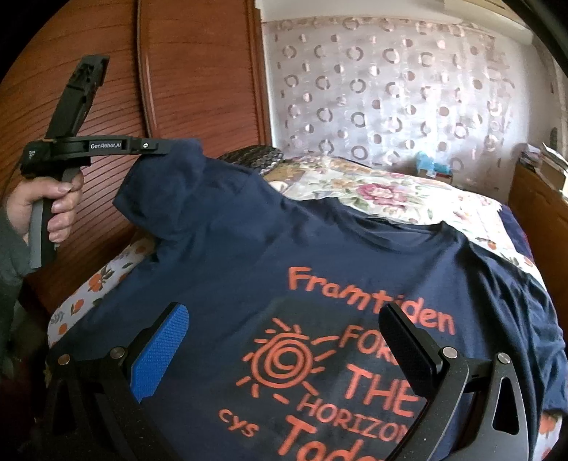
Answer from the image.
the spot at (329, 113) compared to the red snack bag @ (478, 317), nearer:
no red snack bag visible
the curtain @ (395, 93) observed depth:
138 centimeters
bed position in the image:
(377, 188)
